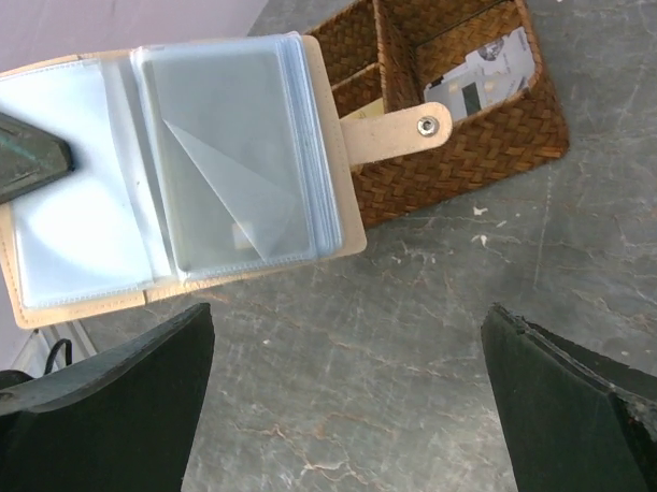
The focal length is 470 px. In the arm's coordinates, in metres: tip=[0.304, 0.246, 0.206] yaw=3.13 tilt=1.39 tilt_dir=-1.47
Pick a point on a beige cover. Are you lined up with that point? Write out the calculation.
Beige cover: at (366, 140)
Spot straight below the gripper: (516, 401)
Gap right in the image ≈ -0.008 m
Gap up in the image ≈ 0.096 m
Image right, in the arm's axes = (cos(yaw), sin(yaw)) = (cos(3.13), sin(3.13)) = (-1.000, 0.012)
Image up, in the arm's axes = (-sin(yaw), cos(yaw)) = (-0.012, -1.000)
Move = gap right × image right + gap up × image up = -0.008 × (-1.000, 0.012) + 0.096 × (-0.012, -1.000) = (0.007, -0.096) m
New position = tip + move = (0.304, 0.246) + (0.007, -0.096) = (0.311, 0.150) m
Distance to move = √(0.007² + (-0.096)²) = 0.096 m
Lined up (within 0.02 m)? 0.096 ≥ 0.02, so no
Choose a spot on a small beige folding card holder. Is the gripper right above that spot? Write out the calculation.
Small beige folding card holder: at (406, 131)
Spot straight below the gripper: (516, 401)
Gap right in the image ≈ 0.008 m (measured in the arm's xy plane; from this camera angle, the point appears left of the landing spot)
Gap up in the image ≈ 0.101 m
Image right, in the arm's axes = (cos(yaw), sin(yaw)) = (cos(3.13), sin(3.13)) = (-1.000, 0.012)
Image up, in the arm's axes = (-sin(yaw), cos(yaw)) = (-0.012, -1.000)
Move = gap right × image right + gap up × image up = 0.008 × (-1.000, 0.012) + 0.101 × (-0.012, -1.000) = (-0.009, -0.101) m
New position = tip + move = (0.304, 0.246) + (-0.009, -0.101) = (0.295, 0.145) m
Distance to move = √((-0.009)² + (-0.101)²) = 0.101 m
Lined up (within 0.02 m)? 0.101 ≥ 0.02, so no
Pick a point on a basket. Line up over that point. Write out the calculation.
Basket: at (394, 42)
Spot straight below the gripper: (516, 401)
Gap right in the image ≈ -0.043 m
Gap up in the image ≈ 0.306 m
Image right, in the arm's axes = (cos(yaw), sin(yaw)) = (cos(3.13), sin(3.13)) = (-1.000, 0.012)
Image up, in the arm's axes = (-sin(yaw), cos(yaw)) = (-0.012, -1.000)
Move = gap right × image right + gap up × image up = -0.043 × (-1.000, 0.012) + 0.306 × (-0.012, -1.000) = (0.039, -0.307) m
New position = tip + move = (0.304, 0.246) + (0.039, -0.307) = (0.343, -0.061) m
Distance to move = √(0.039² + (-0.307)²) = 0.309 m
Lined up before the move (within 0.02 m)? 0.309 ≥ 0.02, so no
